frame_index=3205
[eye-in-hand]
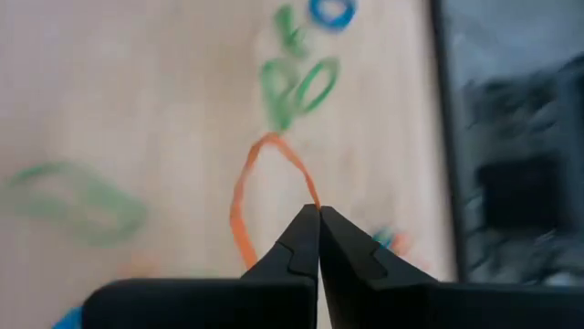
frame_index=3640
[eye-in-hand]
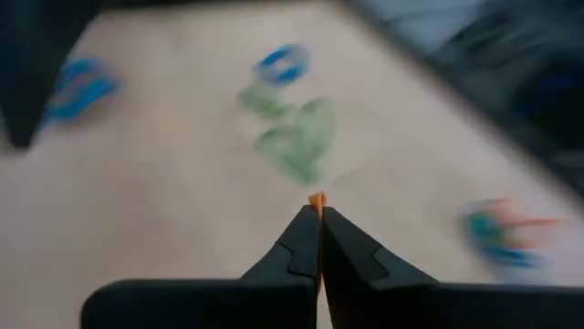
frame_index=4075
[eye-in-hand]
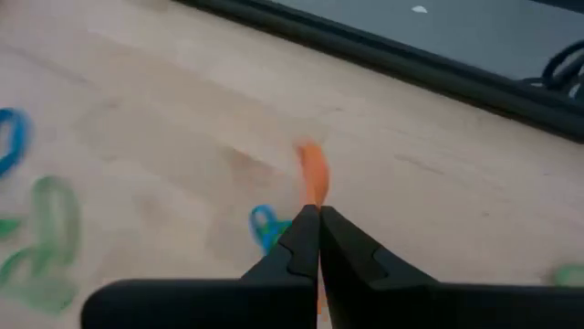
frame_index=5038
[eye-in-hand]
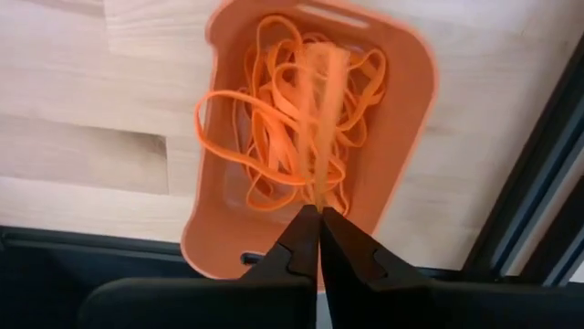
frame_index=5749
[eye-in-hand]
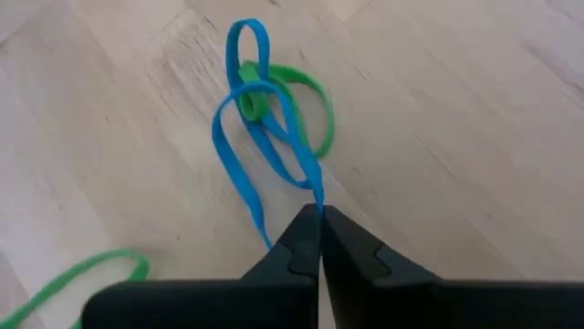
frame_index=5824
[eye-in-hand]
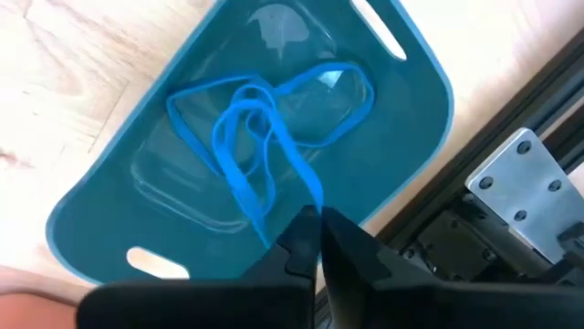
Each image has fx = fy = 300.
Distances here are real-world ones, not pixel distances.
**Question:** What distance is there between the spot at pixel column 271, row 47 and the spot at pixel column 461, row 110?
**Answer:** 13.0 centimetres

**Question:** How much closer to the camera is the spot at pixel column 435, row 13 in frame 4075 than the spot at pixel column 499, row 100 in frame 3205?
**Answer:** 225.7 centimetres

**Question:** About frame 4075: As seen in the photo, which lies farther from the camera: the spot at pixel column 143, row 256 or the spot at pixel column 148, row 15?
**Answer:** the spot at pixel column 148, row 15

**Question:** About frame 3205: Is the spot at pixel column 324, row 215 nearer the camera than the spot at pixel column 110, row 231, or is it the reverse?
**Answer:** the spot at pixel column 324, row 215

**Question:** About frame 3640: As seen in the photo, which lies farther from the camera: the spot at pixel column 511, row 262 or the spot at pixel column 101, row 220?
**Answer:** the spot at pixel column 511, row 262

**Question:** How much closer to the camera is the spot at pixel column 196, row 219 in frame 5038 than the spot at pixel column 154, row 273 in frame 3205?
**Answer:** 2.8 centimetres

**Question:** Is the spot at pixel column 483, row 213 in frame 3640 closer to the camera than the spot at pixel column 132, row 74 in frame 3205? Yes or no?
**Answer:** no

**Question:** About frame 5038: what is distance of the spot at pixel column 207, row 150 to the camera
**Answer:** 16.4 centimetres

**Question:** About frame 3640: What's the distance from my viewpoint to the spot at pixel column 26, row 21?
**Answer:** 9.9 centimetres

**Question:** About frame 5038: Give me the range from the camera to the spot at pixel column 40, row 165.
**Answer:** 20.5 centimetres

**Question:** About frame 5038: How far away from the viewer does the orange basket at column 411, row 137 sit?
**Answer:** 13.8 centimetres

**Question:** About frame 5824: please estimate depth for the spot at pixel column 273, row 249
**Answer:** 7.1 centimetres

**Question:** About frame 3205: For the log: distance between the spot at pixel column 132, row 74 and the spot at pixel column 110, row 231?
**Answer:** 11.1 centimetres

